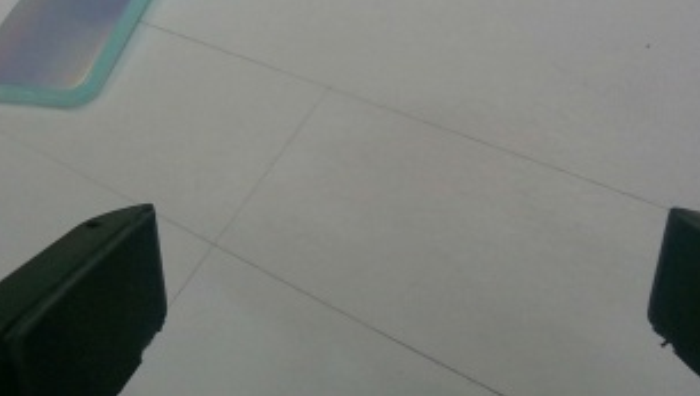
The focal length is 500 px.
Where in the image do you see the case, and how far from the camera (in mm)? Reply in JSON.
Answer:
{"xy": [83, 19], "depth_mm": 275}

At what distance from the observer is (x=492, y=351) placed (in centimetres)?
17.2

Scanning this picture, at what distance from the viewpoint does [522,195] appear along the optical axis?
200 millimetres

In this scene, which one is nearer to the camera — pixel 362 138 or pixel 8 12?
pixel 362 138

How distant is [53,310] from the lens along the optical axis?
0.063 metres

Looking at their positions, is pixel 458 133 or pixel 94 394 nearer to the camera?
pixel 94 394

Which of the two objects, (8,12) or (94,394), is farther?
(8,12)

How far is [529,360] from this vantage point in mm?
169

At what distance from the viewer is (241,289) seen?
0.640ft

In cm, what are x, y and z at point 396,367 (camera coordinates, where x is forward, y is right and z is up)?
(17.3, 1.6, -5.9)

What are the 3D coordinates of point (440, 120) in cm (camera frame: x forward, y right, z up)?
(22.3, 4.1, 3.5)

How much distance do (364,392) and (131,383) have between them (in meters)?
0.085

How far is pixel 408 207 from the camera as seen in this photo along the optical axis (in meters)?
0.204

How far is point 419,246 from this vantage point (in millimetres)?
195

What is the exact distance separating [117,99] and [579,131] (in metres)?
0.222

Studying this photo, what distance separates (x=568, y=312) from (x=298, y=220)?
108 millimetres

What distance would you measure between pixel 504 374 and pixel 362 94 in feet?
0.449

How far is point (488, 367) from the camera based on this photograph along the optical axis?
170mm
